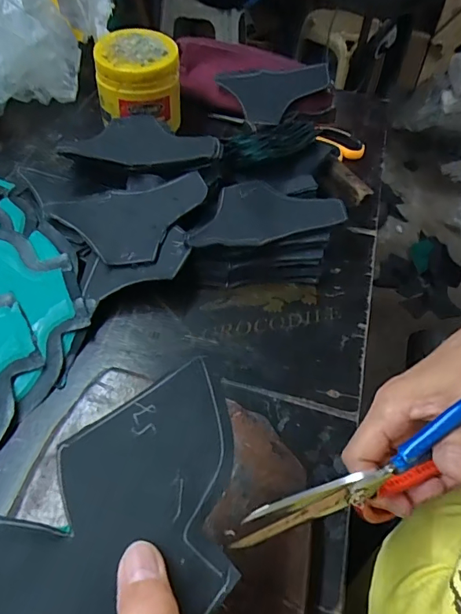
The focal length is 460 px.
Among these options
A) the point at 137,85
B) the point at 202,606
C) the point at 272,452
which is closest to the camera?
the point at 202,606

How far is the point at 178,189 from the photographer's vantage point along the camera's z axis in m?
0.428

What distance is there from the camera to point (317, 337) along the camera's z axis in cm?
38.9

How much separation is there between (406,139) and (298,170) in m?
1.557

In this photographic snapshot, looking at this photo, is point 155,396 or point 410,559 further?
point 410,559

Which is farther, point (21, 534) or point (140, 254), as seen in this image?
point (140, 254)

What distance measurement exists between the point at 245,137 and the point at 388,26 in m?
1.208

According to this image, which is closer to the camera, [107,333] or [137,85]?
[107,333]

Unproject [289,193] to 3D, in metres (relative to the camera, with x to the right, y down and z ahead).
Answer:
(0.057, -0.110, 0.447)

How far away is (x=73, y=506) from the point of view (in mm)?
195

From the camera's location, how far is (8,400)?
324 millimetres

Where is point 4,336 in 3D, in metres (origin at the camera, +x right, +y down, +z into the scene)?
(-0.170, 0.022, 0.346)

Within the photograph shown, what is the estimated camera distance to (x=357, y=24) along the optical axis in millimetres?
1701

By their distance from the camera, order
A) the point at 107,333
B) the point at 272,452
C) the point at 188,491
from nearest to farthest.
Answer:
the point at 188,491 < the point at 272,452 < the point at 107,333

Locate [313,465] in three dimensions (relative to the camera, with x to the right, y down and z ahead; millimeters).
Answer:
(57, 109, 315)

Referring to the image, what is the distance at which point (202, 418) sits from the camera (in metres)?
0.219

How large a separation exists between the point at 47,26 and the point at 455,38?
1585mm

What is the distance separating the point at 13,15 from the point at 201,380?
20.91 inches

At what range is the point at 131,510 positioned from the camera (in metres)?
0.198

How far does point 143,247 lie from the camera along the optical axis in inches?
15.85

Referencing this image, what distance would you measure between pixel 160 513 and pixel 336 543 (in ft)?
0.468

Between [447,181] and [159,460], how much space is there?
1.970 metres

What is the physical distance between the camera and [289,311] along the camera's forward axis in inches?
16.01
